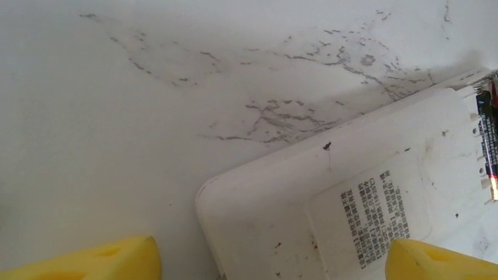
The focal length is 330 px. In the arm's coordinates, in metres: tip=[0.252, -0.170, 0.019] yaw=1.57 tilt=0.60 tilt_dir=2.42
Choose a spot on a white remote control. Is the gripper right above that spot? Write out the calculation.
White remote control: at (338, 237)
Going straight down, the gripper lands at: (272, 254)
Offset right in the picture ≈ 0.017 m
Offset up in the picture ≈ 0.005 m
Picture right, in the arm's axes = (cos(yaw), sin(yaw)) = (cos(1.57), sin(1.57)) = (0.001, 1.000)
Picture up, in the arm's axes = (-sin(yaw), cos(yaw)) = (-1.000, 0.001)
Move = offset right * picture right + offset up * picture up = 0.017 * (0.001, 1.000) + 0.005 * (-1.000, 0.001) = (-0.005, 0.017) m
Target = tip + move = (0.252, -0.170) + (-0.005, 0.017) = (0.247, -0.153) m
Length of the move = sqrt((-0.005)^2 + 0.017^2) = 0.018 m
Lined up (within 0.02 m)? 0.018 < 0.02, so yes
